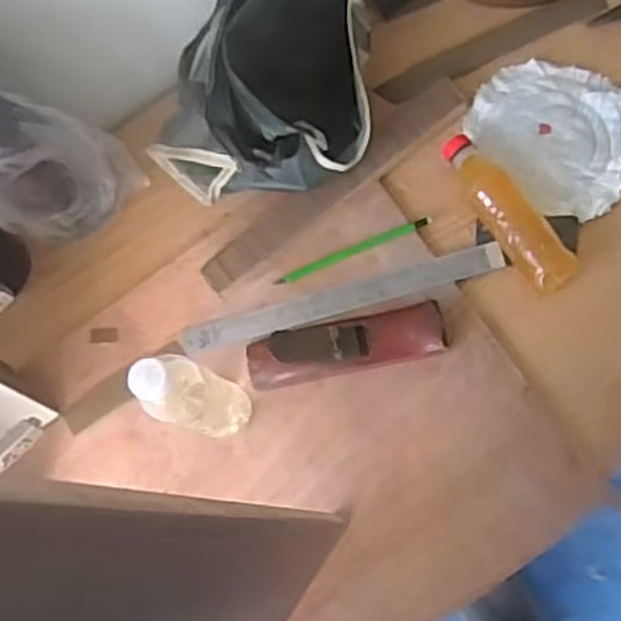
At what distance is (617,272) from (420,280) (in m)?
0.195

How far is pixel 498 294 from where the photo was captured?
76.5 centimetres

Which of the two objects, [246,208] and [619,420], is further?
[246,208]

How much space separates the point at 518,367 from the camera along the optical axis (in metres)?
0.745

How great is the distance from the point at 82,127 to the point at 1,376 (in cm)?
24.9

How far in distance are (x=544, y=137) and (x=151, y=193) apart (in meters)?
0.415

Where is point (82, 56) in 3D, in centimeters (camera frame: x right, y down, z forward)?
(-20.6, -23.2, 80.5)

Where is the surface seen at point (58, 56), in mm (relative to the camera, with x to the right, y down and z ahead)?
(-225, -228, 794)

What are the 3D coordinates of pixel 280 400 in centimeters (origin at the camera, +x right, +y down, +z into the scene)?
(-2.7, 9.3, 78.3)

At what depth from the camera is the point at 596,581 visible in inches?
48.66

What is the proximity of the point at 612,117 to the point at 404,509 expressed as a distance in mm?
441

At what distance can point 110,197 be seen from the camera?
33.04 inches

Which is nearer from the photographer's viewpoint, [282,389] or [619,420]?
[619,420]

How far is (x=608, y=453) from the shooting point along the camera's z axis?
2.308 ft

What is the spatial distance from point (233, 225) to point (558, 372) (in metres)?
0.357

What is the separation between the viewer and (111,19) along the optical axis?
31.67 inches

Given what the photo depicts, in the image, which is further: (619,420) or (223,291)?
(223,291)

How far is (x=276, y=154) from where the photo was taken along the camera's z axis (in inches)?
27.80

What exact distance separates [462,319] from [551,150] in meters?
0.194

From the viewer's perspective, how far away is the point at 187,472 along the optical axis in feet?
2.560

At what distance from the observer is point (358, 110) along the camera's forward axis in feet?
2.579
